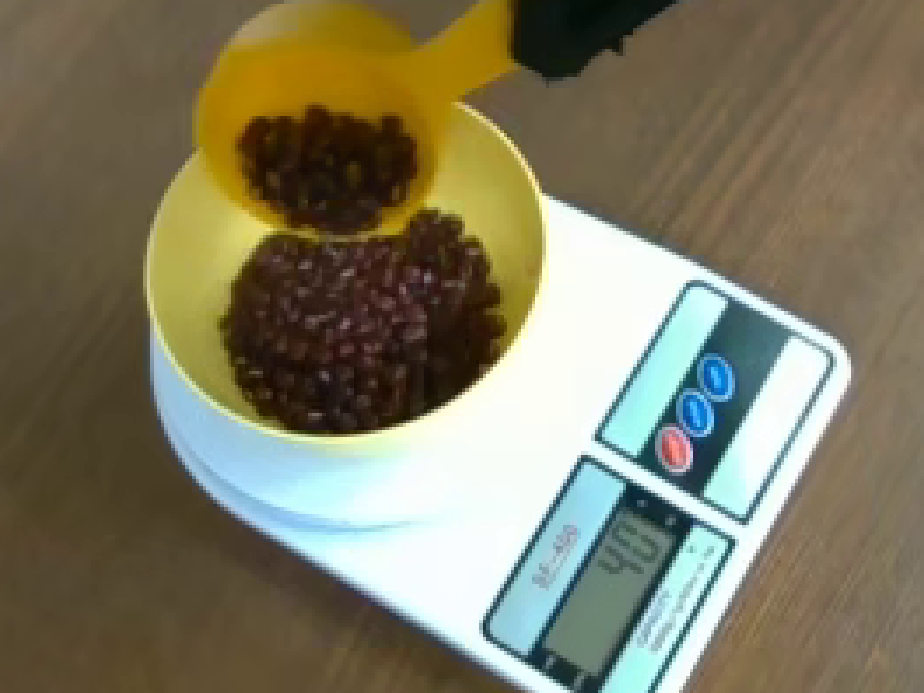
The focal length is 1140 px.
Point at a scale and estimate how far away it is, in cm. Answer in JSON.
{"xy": [554, 544], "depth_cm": 36.0}
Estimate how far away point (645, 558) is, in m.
0.359
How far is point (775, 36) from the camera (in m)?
0.437
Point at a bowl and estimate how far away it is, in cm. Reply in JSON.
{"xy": [204, 236], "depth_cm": 35.7}
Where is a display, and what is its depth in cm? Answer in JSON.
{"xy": [586, 635], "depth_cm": 35.3}
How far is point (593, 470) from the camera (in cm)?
36.6
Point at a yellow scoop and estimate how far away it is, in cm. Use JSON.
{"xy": [327, 54], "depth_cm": 28.0}
